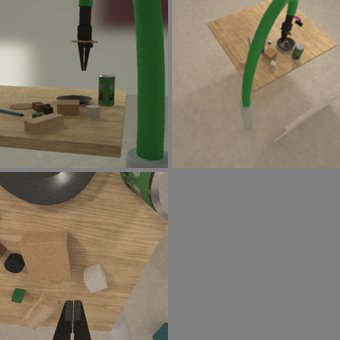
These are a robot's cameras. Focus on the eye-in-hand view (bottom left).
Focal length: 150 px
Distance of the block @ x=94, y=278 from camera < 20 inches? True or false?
true

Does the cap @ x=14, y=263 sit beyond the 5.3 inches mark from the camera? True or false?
true

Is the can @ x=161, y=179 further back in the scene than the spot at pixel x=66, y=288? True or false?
false

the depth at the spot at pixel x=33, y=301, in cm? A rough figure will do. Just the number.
38

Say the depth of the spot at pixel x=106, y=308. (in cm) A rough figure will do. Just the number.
40

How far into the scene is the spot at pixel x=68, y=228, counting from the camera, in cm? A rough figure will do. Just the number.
26

